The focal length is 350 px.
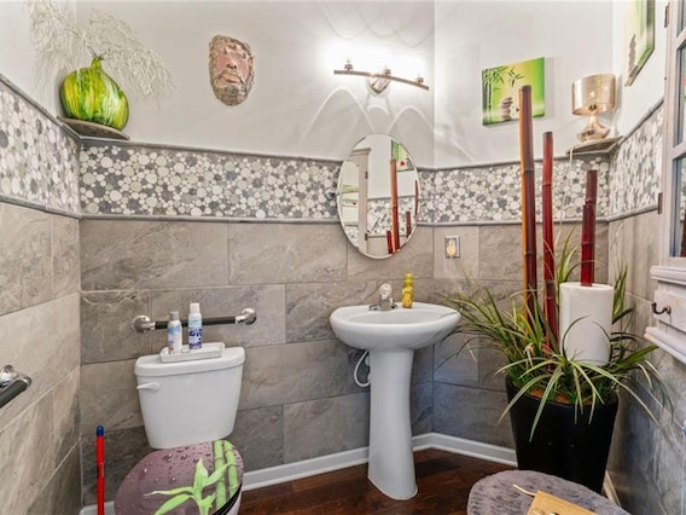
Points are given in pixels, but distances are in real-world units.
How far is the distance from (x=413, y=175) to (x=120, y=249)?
1481mm

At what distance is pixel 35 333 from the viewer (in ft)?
3.58

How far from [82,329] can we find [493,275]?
191cm

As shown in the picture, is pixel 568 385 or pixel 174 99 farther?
pixel 174 99

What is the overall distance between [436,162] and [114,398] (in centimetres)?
196

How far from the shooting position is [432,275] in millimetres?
1998

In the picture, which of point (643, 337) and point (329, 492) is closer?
point (643, 337)

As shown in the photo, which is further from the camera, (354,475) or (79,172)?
(354,475)

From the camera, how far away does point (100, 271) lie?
1450mm

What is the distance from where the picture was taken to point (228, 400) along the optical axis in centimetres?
141

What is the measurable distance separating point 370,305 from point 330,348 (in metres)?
0.30

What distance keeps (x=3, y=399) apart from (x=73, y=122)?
0.96 metres

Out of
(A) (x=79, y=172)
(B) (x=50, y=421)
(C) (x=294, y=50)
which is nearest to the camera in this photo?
(B) (x=50, y=421)

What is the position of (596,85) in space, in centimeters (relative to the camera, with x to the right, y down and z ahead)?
(112, -76, 151)

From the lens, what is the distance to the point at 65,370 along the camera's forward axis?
130 cm

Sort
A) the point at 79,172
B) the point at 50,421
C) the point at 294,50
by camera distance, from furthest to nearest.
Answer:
the point at 294,50 → the point at 79,172 → the point at 50,421

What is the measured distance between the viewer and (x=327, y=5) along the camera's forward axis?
1.78 metres

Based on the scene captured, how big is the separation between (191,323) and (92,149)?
822mm

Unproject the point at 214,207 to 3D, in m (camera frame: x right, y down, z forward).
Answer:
(-0.59, -0.23, 1.59)

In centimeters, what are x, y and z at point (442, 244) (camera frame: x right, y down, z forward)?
(57, -7, 197)

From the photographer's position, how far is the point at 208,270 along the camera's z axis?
5.19ft

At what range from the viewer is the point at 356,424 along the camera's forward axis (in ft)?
6.04

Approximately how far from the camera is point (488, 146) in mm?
1869
